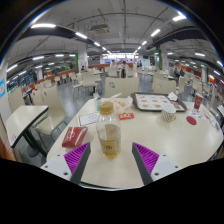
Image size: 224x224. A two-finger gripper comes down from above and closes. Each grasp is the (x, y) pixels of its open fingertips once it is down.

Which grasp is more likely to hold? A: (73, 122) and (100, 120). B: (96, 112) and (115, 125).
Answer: B

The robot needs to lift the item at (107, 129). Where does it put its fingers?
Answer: [[93, 119], [121, 116]]

